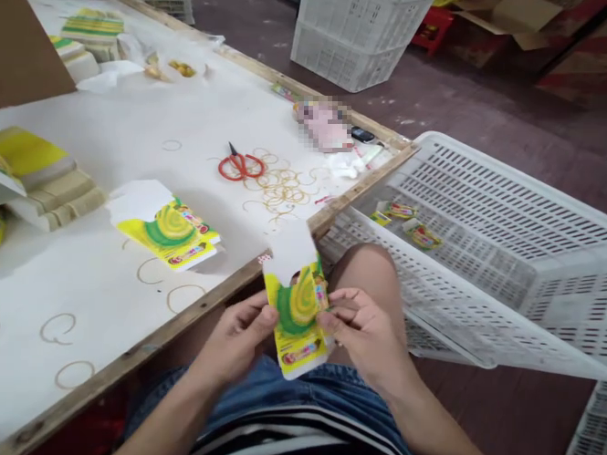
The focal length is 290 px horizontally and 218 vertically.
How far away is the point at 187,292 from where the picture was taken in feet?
1.288

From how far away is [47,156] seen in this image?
386 mm

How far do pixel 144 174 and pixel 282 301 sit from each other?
1.211 feet

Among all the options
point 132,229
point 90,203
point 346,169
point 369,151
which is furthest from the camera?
point 369,151

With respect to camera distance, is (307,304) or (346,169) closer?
(307,304)

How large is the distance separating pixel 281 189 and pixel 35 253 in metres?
0.363

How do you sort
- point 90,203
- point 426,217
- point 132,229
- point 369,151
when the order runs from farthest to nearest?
point 426,217
point 369,151
point 90,203
point 132,229

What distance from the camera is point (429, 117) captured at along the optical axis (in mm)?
1675

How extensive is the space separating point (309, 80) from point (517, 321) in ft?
6.498

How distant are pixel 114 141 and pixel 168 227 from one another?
0.294 metres

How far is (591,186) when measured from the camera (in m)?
1.620

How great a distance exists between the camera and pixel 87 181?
395 millimetres

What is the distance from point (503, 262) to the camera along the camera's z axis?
0.905m

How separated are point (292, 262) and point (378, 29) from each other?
1.678 meters

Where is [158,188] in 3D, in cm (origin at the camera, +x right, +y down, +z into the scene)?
(-20.6, -7.5, 40.4)

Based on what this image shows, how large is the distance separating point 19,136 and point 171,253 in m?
0.334

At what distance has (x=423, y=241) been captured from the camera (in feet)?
2.736

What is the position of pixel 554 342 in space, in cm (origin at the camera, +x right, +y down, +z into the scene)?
(40.1, 24.0, 50.2)

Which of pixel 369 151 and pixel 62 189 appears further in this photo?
pixel 369 151

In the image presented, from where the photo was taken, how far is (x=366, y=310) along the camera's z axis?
317 mm

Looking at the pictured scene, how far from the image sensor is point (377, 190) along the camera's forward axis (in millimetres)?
947

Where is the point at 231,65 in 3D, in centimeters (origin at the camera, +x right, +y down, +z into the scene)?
(-17.1, -51.4, 64.9)

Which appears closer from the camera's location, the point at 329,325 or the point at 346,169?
the point at 329,325
